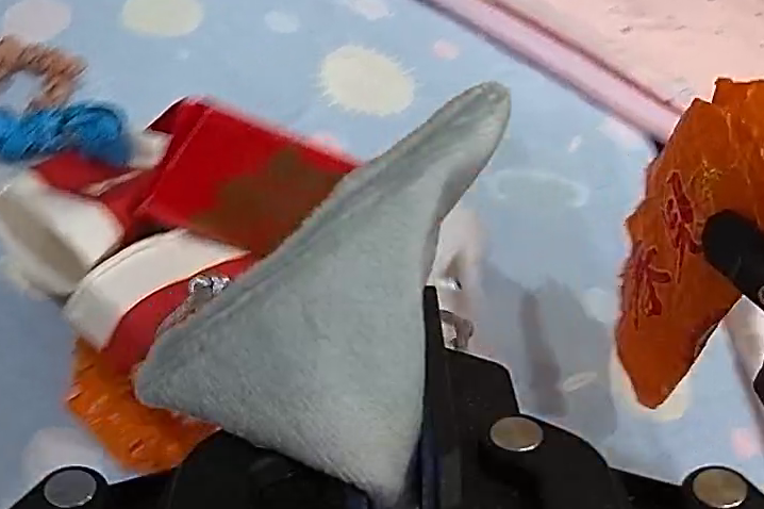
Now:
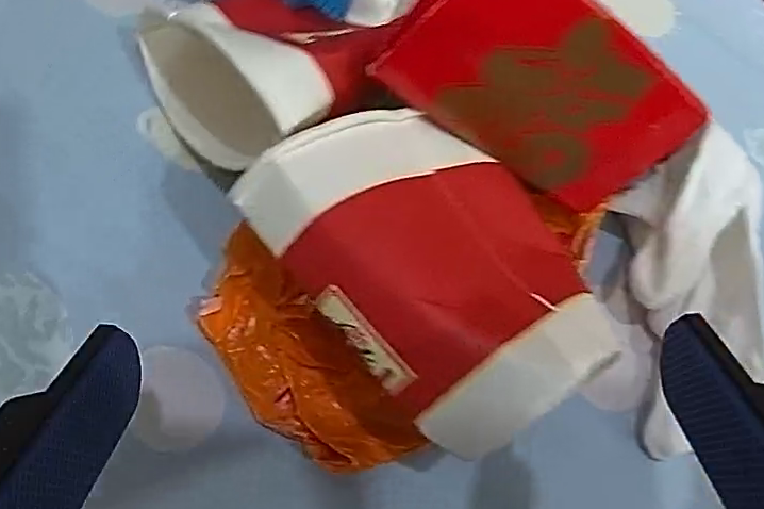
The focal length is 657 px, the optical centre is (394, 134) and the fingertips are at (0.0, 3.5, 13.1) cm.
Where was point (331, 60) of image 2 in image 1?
[118, 204]
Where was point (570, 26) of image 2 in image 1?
[271, 155]
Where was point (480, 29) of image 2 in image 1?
[208, 170]
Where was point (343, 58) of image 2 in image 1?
[126, 200]
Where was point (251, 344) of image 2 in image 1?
[106, 414]
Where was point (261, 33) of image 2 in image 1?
[67, 190]
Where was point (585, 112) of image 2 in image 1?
[298, 208]
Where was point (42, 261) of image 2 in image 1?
out of view
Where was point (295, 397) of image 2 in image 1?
[143, 446]
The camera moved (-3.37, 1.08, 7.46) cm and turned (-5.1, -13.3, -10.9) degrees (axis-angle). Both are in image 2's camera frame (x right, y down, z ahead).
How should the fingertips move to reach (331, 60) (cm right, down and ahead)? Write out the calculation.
Match in image 1: (118, 204)
Lens distortion: too large to triangulate
Depth by eye ~ 17.5 cm
Right of the camera = (x - centre x) * depth / focal length = (331 - 394) * 17.5 / 657 = -1.7 cm
Down from the camera = (y - centre y) * depth / focal length = (60 - 134) * 17.5 / 657 = -2.0 cm
Offset = (right, down, depth) - fingertips = (-1.7, -2.0, 17.5) - (0.0, 3.5, 13.1) = (-1.7, -5.5, 4.4) cm
Would closing now pinch that exact spot? no
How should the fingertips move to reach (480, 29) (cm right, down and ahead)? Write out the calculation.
Match in image 1: (208, 170)
Lens distortion: too large to triangulate
Depth by eye ~ 16.1 cm
Right of the camera = (x - centre x) * depth / focal length = (480 - 394) * 16.1 / 657 = 2.1 cm
Down from the camera = (y - centre y) * depth / focal length = (29 - 134) * 16.1 / 657 = -2.6 cm
Offset = (right, down, depth) - fingertips = (2.1, -2.6, 16.1) - (0.0, 3.5, 13.1) = (2.1, -6.1, 3.0) cm
Would closing now pinch that exact spot? no
